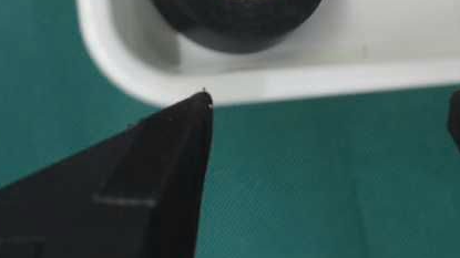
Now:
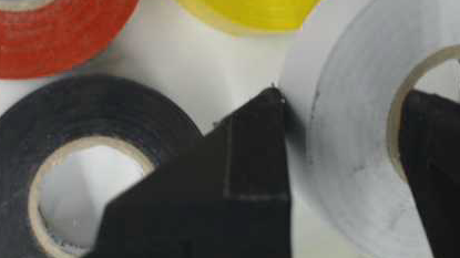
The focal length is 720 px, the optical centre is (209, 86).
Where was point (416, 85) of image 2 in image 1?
out of view
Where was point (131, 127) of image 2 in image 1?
out of view
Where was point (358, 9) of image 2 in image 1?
out of view
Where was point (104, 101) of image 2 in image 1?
out of view
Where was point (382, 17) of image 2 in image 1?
out of view
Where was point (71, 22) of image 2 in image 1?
out of view
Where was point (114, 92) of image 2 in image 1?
out of view
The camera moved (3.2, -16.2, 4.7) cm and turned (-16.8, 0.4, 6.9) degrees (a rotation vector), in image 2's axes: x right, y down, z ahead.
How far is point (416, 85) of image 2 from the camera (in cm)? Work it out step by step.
Match in image 1: out of view, so can't triangulate
Depth ≈ 15.0 cm
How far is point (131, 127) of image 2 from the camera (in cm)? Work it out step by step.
Match in image 1: out of view, so can't triangulate
Depth ≈ 20.4 cm
